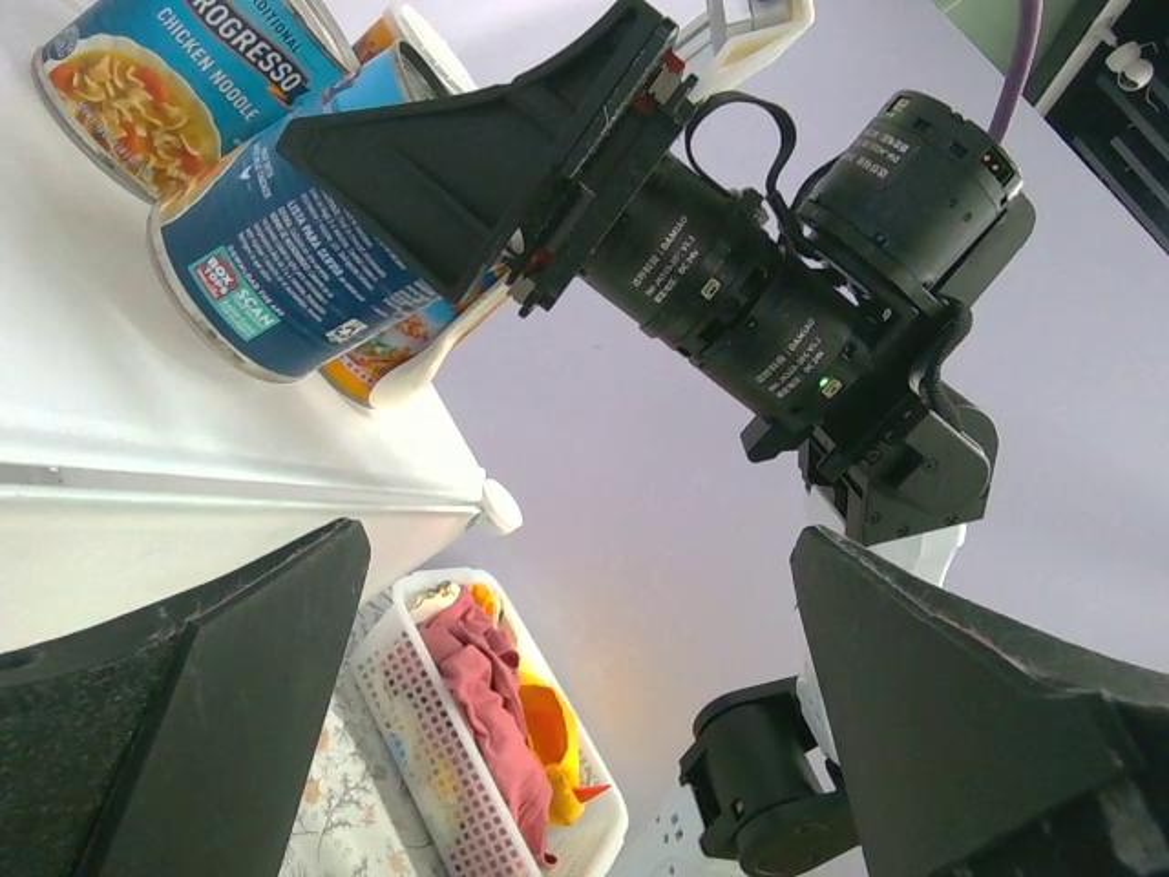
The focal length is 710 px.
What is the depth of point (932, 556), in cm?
31.4
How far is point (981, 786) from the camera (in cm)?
7.9
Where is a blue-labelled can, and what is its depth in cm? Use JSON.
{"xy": [278, 274], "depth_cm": 26.1}
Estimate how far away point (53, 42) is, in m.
0.297
